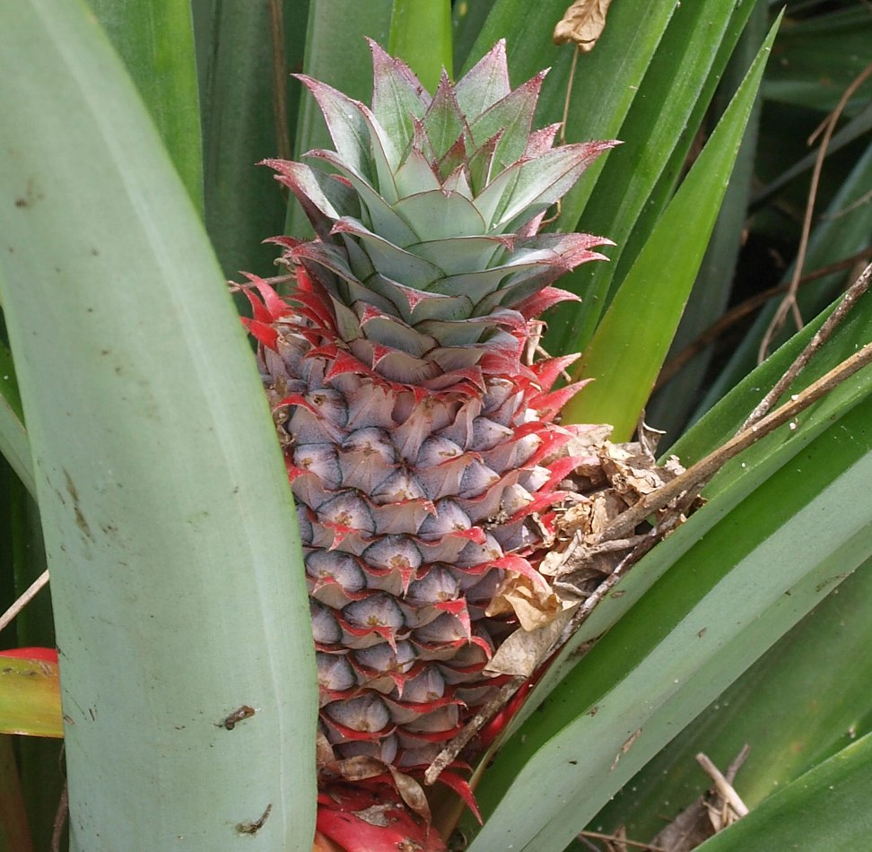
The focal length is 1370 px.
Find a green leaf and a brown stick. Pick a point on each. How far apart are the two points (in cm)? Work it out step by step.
Green leaf: at (654, 286), depth ≈ 39.0 cm
Brown stick: at (722, 786), depth ≈ 39.5 cm
Offset in the image plane ≈ 14.5 cm
Depth offset = 39.5 - 39.0 = 0.5 cm
Total distance = √(offset in the image plane² + depth offset²) = √(14.5² + 0.5²) = 14.5 cm
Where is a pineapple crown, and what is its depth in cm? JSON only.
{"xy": [434, 219], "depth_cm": 32.6}
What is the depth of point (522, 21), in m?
0.393
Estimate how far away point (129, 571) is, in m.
0.261
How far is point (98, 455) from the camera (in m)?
0.251
